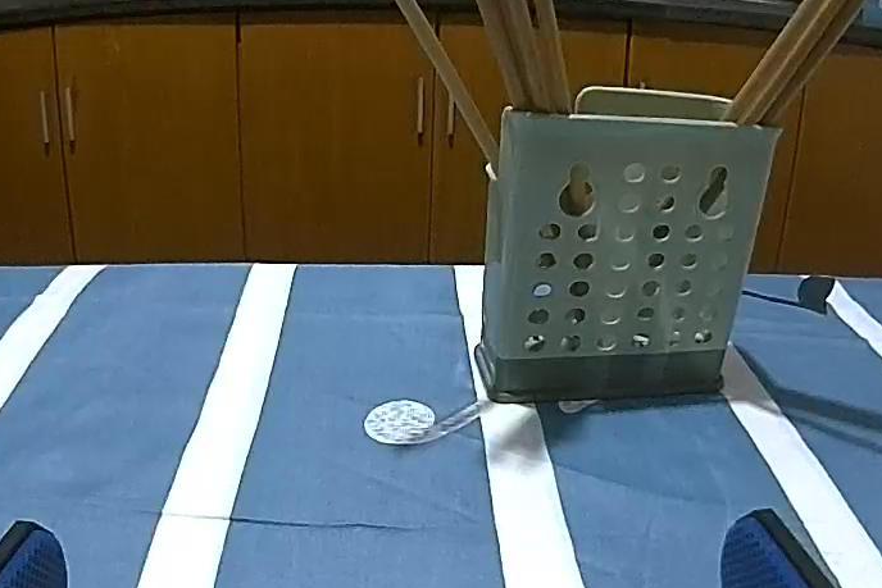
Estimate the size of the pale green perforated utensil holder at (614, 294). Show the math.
Real size ≈ 15.7 cm
Opposite edges: (616, 398), (638, 90)
Size in the image = √((638 − 616)² + (398 − 90)²) = 309 px
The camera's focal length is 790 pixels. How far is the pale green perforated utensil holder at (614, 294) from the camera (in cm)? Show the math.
Depth = focal length × real size / size in the image = 790 × 15.7 / 309 = 40.1 cm
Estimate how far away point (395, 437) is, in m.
0.354
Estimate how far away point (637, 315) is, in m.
0.372
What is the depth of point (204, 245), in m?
1.617
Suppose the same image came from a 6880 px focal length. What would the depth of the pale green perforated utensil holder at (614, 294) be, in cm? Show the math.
Depth = focal length × real size / size in the image = 6880 × 15.7 / 309 = 349.6 cm
